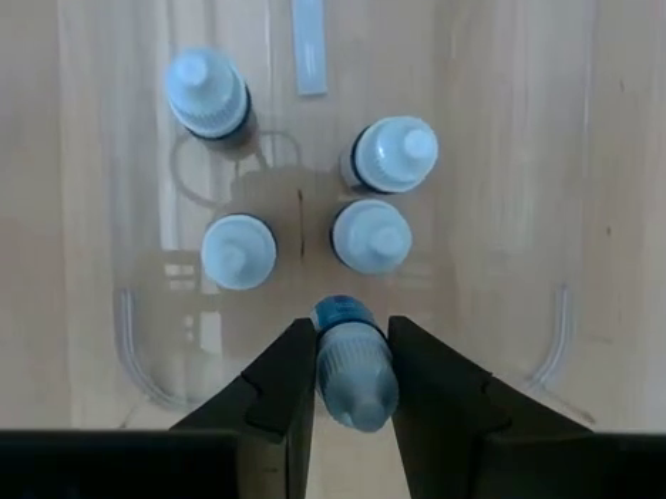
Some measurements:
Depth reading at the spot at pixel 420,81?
~14.5 centimeters
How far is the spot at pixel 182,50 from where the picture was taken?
~13.5 centimeters
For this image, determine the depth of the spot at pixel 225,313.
~14.2 centimeters
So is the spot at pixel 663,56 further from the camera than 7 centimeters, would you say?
Yes
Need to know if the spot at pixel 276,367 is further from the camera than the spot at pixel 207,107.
No
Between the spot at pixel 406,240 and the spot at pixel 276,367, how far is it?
~4.7 centimeters
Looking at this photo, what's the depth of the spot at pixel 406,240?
~10.7 centimeters
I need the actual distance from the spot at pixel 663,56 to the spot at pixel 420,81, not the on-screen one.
~8.2 centimeters
